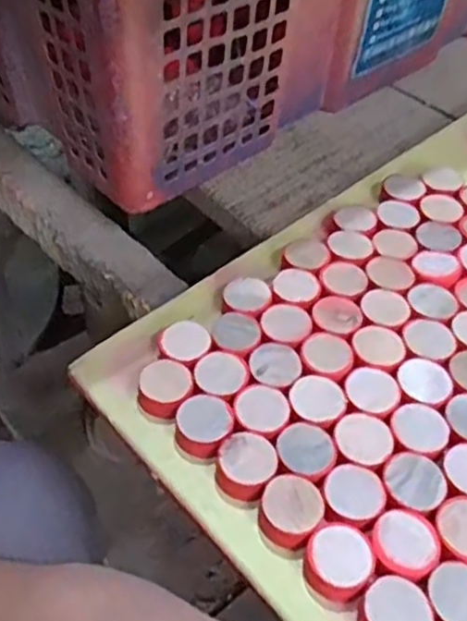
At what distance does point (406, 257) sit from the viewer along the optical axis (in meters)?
0.343

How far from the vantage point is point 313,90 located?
1.400 feet

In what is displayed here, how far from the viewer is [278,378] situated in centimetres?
29.2

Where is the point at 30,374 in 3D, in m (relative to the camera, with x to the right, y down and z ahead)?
(-0.199, 0.062, 0.680)

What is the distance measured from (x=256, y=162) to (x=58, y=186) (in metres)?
0.124

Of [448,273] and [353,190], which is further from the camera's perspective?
[353,190]

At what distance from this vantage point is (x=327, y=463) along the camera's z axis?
26.8 centimetres

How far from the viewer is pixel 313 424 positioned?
0.278m

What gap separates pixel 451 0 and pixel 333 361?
30.9cm

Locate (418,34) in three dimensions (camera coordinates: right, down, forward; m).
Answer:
(0.124, -0.184, 0.460)

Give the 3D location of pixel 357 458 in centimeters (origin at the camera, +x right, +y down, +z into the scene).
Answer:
(4.5, 5.4, 26.9)

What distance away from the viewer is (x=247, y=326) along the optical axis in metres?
0.309

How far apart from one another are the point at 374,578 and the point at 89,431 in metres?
0.427

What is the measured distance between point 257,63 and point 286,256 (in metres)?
0.107

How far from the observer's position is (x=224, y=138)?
1.268 ft

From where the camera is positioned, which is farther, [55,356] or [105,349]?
[55,356]

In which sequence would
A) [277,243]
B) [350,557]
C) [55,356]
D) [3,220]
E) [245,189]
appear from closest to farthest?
1. [350,557]
2. [277,243]
3. [245,189]
4. [55,356]
5. [3,220]

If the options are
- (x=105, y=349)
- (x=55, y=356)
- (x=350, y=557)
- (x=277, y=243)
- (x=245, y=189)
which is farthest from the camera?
(x=55, y=356)

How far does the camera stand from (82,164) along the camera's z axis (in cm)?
39.2

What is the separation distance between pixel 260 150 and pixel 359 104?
0.089m

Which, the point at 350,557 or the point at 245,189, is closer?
the point at 350,557

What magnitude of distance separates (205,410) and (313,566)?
0.225 ft

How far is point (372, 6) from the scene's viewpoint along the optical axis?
402 mm
